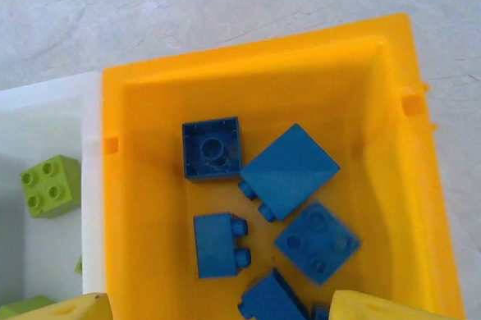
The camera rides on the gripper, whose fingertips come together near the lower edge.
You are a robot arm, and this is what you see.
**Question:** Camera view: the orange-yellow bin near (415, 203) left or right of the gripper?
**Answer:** right

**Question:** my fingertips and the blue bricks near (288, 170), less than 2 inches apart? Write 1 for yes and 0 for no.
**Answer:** 0

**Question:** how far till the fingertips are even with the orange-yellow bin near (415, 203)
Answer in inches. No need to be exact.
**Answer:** 1

